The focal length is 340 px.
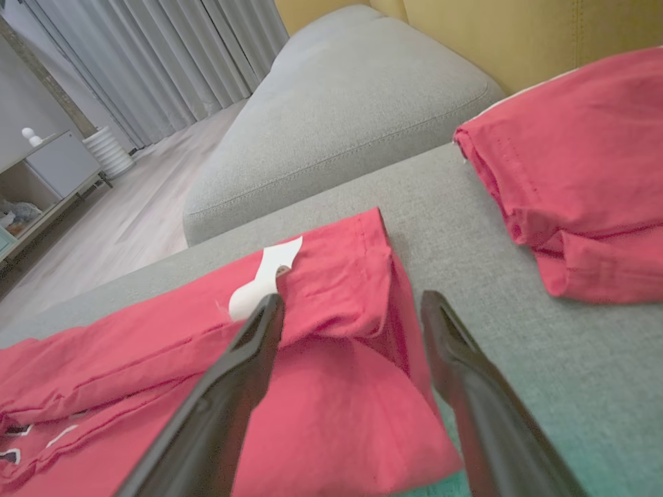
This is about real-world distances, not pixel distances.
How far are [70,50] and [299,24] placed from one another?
7.398ft

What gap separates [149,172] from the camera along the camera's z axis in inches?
104.53

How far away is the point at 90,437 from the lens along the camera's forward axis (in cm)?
17.0

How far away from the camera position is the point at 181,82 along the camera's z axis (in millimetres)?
3351

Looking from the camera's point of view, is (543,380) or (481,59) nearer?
(543,380)

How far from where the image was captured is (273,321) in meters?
0.098

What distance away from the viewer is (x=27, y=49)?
2630mm

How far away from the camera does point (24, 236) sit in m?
2.021

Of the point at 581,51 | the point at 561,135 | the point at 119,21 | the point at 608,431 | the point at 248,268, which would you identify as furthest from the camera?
the point at 119,21

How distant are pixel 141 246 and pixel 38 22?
3.029 m

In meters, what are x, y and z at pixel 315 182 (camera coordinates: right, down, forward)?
(-0.023, -0.095, 0.506)

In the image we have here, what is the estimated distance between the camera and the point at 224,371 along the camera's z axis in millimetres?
78

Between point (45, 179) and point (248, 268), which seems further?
point (45, 179)

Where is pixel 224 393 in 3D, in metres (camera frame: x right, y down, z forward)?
(-0.023, 0.031, 0.073)

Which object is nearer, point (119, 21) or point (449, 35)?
point (449, 35)

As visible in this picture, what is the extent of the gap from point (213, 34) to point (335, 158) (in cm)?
331.9

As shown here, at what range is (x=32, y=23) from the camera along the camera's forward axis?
9.932 ft

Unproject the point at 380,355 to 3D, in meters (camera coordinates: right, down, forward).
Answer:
(0.020, 0.043, 0.135)

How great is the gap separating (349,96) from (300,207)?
349mm

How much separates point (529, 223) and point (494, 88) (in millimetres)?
427

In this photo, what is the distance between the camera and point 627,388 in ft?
0.338

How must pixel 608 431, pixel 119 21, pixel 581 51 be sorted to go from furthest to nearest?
1. pixel 119 21
2. pixel 581 51
3. pixel 608 431

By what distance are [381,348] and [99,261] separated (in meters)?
1.822
